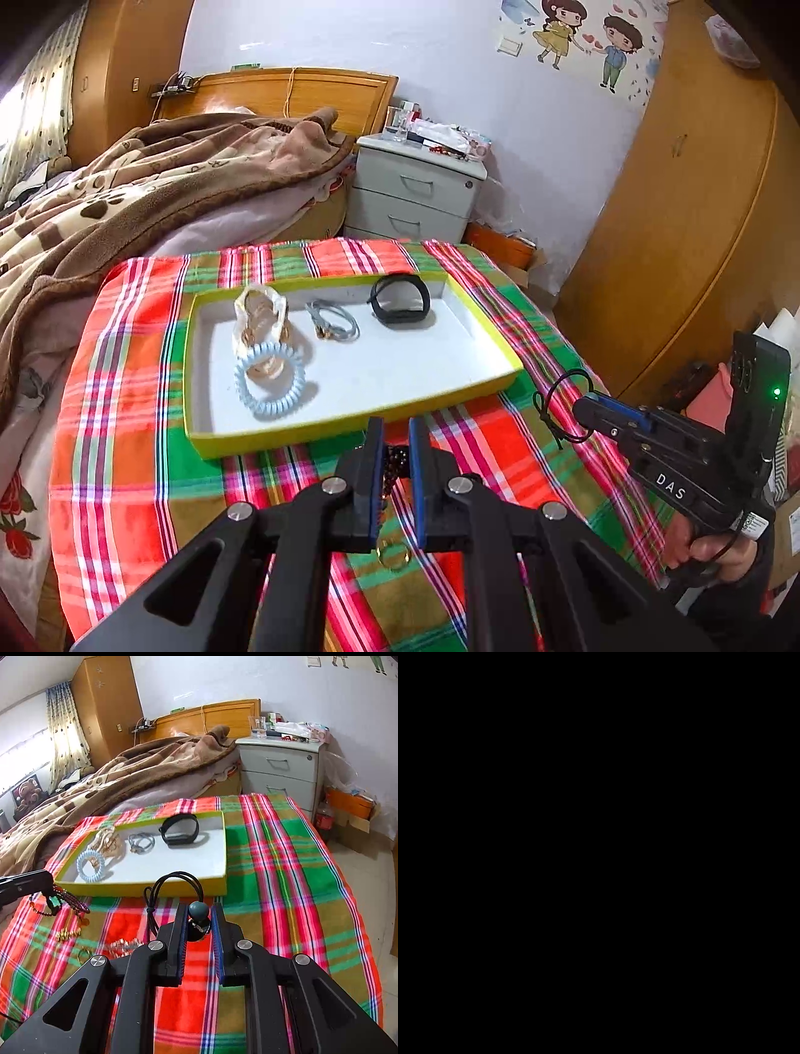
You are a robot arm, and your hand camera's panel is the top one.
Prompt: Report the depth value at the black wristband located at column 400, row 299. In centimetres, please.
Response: about 33.8 cm

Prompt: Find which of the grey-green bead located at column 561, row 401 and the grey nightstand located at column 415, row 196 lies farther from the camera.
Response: the grey nightstand

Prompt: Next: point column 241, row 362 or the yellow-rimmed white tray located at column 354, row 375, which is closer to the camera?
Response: point column 241, row 362

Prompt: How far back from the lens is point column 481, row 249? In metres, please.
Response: about 1.136 m

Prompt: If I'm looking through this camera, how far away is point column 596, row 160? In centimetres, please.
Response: about 96.5 cm

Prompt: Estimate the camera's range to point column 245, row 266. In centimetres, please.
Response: about 32.1 cm

